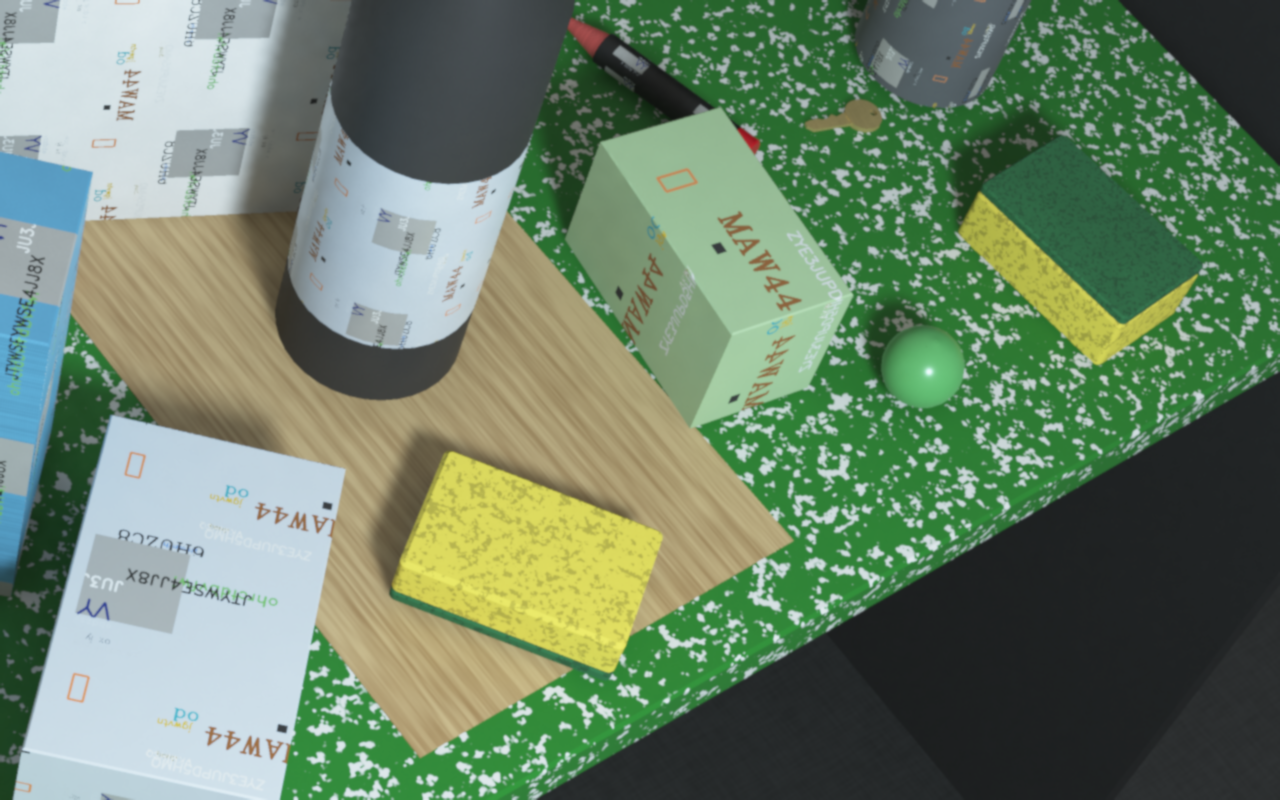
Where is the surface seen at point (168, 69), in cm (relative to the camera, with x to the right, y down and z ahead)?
(-20.7, -14.5, 131.1)

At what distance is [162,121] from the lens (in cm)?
133.9

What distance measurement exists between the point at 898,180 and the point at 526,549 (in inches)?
13.51

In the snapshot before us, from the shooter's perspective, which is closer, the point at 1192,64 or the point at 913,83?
the point at 913,83

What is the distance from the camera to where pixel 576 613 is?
1287 millimetres

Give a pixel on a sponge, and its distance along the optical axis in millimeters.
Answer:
(526, 565), 1295 millimeters

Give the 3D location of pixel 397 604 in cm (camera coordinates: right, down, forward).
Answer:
(-10.6, 8.9, 130.2)

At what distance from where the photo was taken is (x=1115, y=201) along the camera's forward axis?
4.931ft

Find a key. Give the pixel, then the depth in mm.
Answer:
(850, 118), 1544 mm

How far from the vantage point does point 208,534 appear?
122.2 centimetres

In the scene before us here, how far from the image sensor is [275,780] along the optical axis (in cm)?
116.3

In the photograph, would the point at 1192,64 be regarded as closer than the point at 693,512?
No

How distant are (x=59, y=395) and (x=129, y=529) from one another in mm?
132

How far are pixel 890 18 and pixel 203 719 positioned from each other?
22.41 inches

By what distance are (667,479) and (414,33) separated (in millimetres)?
288

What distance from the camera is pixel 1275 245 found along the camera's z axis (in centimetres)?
157.1

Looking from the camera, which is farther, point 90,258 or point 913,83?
point 913,83

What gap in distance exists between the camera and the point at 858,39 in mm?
1569

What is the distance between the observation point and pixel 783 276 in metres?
1.370
